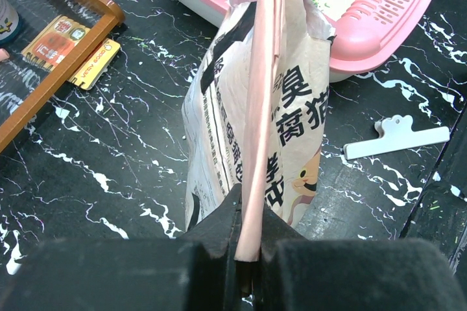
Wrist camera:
Would it be wrong to say the white clip is in the left half of the picture?
yes
If a printed copy of the photo were rotated by 180 degrees twice, where would the white clip be, left or right?
right
